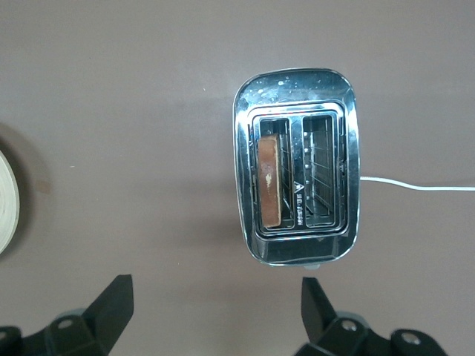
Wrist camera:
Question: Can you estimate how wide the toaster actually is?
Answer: 155 mm wide.

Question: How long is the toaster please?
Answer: Maybe 248 mm.

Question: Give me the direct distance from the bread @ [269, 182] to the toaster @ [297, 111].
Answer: The distance is about 100 mm.

